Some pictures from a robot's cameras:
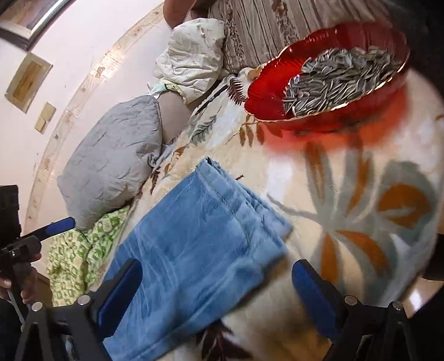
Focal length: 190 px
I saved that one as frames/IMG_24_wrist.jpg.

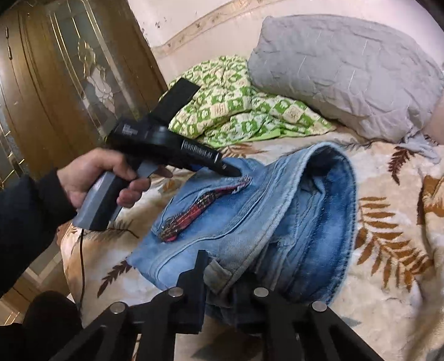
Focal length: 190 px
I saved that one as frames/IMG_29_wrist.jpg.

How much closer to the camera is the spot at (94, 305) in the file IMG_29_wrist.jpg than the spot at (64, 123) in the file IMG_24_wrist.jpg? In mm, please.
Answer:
571mm
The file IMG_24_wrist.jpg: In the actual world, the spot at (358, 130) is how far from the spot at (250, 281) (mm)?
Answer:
139mm
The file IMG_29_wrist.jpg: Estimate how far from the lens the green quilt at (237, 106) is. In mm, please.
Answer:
495mm
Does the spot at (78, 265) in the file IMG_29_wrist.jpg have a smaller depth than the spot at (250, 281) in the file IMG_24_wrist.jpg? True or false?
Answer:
false
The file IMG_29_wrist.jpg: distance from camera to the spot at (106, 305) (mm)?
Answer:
179mm
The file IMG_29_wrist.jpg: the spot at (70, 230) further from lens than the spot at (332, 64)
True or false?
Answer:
true
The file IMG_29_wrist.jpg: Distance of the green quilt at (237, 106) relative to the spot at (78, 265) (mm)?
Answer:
534mm
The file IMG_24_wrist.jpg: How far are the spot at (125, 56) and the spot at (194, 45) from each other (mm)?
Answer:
507mm
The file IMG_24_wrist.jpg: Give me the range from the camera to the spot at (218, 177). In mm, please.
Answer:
176mm
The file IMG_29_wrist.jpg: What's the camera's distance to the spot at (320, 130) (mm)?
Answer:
413mm
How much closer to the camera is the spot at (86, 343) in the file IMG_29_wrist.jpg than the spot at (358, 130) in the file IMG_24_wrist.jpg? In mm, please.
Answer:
84mm
